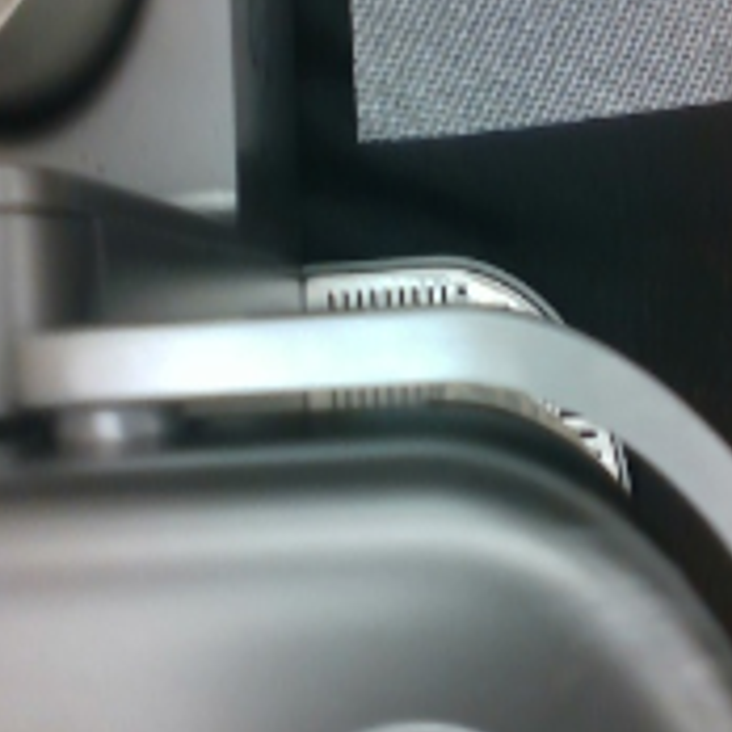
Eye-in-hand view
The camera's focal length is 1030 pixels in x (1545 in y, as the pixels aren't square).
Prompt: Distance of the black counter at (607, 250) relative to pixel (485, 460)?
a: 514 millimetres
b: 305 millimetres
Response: b

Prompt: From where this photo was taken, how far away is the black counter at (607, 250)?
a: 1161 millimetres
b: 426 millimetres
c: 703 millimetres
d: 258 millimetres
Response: b

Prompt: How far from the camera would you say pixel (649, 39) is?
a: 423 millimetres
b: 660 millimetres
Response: a

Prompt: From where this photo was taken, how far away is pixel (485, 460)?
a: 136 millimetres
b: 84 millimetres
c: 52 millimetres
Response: a

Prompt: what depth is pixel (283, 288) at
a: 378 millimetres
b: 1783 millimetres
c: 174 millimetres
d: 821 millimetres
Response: a

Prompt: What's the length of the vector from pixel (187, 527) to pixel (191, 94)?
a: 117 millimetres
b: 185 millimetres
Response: b

